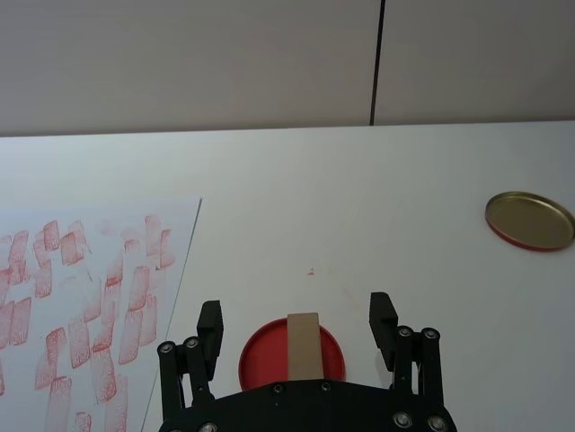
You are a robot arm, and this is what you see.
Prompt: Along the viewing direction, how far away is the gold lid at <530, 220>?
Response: 12.1 inches

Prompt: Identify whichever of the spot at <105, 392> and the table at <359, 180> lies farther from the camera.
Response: The table at <359, 180>

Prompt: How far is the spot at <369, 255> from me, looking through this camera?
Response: 11.7 inches

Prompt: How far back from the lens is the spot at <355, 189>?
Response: 13.6 inches

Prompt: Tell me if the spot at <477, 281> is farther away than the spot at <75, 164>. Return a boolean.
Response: False

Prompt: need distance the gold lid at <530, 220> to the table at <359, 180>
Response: 6.0 inches

